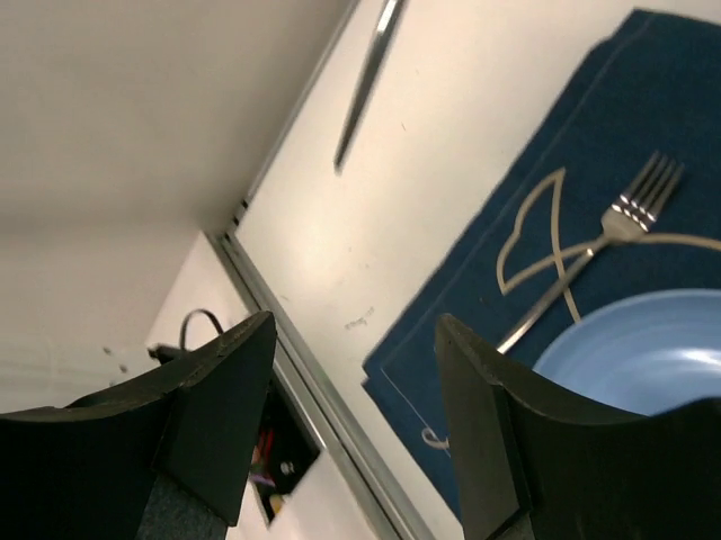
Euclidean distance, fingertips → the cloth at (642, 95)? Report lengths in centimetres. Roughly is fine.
27 centimetres
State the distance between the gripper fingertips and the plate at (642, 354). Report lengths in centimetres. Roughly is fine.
21 centimetres
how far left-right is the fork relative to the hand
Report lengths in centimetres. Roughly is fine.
17 centimetres right
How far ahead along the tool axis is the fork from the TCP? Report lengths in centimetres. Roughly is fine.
13 centimetres
